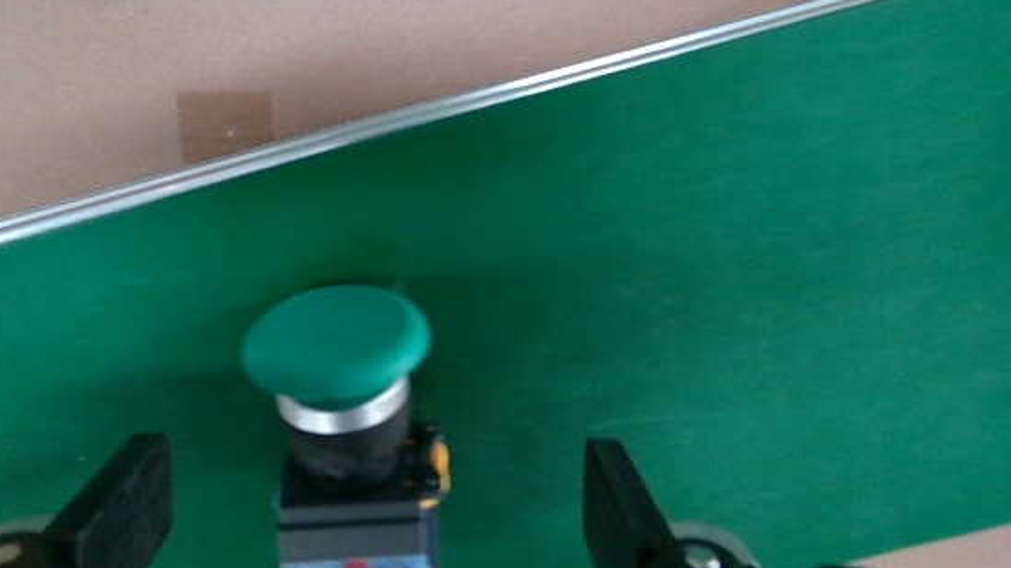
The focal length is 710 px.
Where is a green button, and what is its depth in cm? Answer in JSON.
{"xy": [329, 347], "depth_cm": 14.4}
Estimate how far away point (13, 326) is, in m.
0.161
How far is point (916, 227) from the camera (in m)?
0.164
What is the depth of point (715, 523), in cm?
18.5
